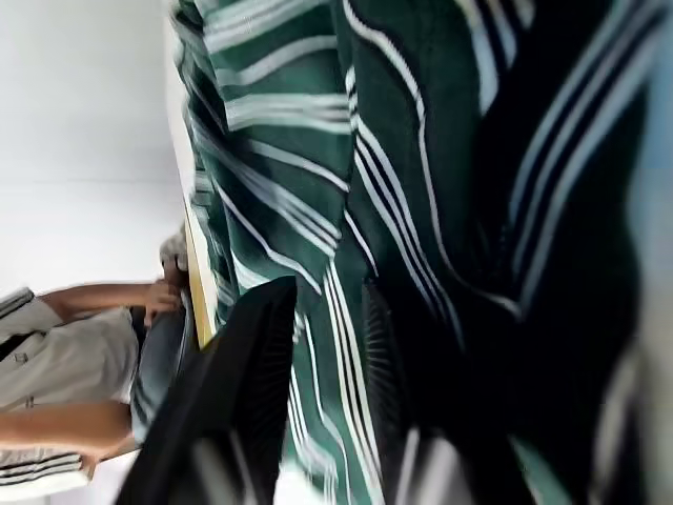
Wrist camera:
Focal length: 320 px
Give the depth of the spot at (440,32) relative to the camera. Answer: about 70 mm
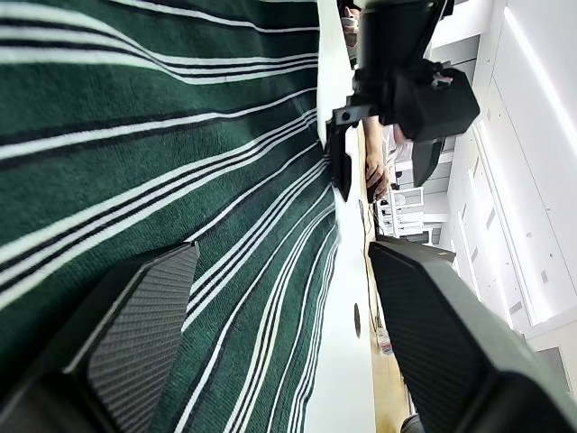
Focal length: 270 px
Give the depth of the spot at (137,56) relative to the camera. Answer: about 96 mm
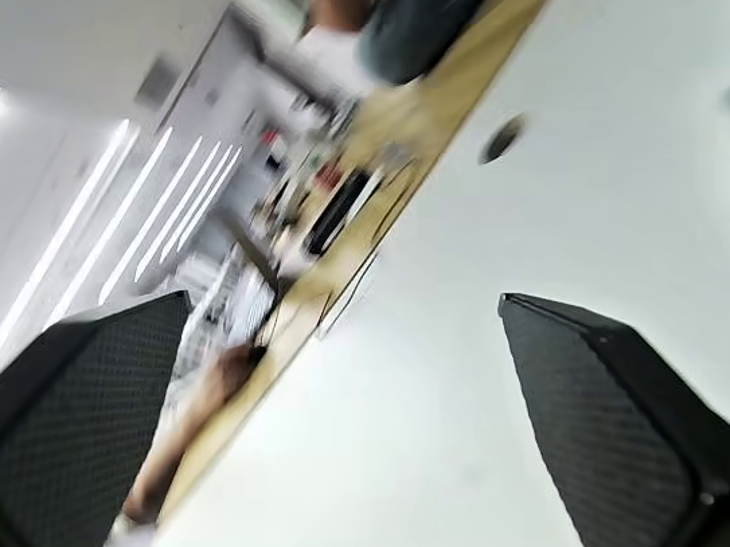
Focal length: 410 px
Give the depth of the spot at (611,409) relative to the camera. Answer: about 64 mm
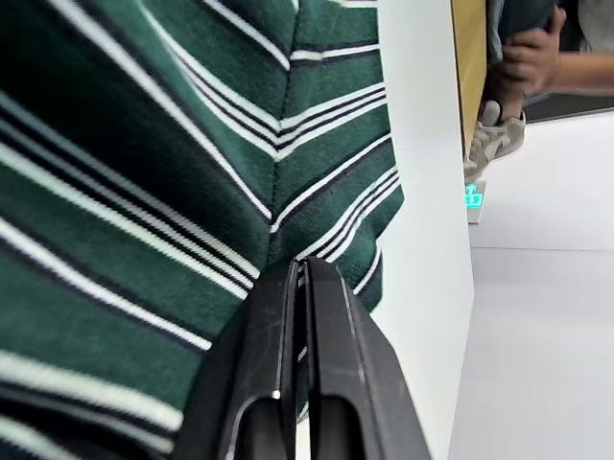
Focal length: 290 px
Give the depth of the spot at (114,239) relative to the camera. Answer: about 64 mm
